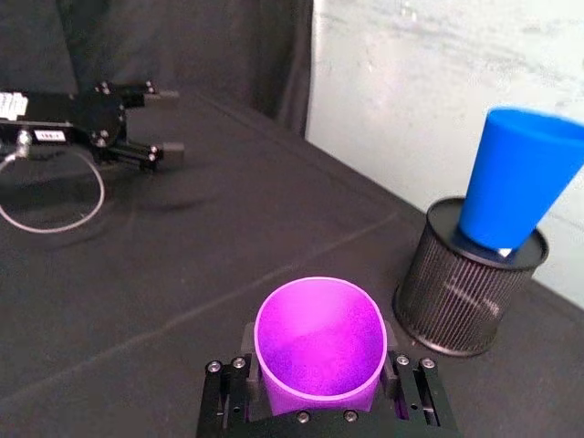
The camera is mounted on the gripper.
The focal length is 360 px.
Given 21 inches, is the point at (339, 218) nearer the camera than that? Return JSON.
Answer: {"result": true}
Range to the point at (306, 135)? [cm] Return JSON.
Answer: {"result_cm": 103.9}
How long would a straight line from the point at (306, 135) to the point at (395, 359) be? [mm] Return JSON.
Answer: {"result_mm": 944}
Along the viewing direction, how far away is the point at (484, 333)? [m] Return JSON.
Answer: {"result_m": 0.271}
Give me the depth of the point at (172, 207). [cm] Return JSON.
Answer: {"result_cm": 41.1}
